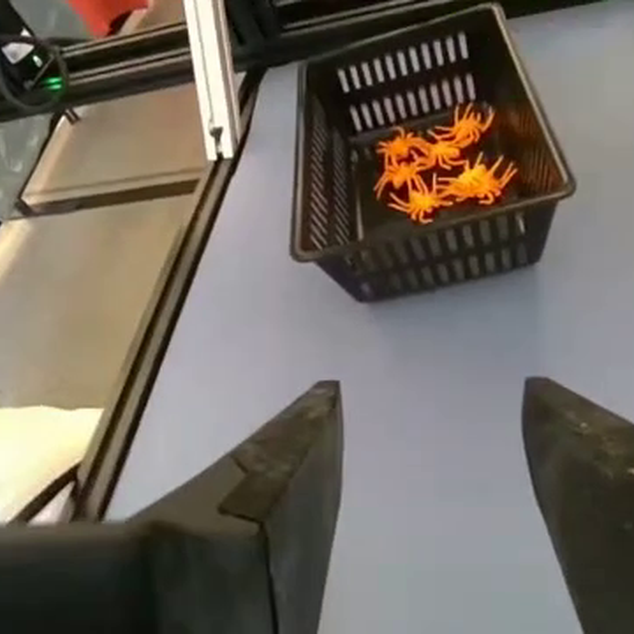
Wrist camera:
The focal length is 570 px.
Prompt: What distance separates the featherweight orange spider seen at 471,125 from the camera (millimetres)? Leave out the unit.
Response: 316

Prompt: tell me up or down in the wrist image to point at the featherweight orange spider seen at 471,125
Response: up

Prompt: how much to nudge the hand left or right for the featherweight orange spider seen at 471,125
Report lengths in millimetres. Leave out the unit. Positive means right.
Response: +42

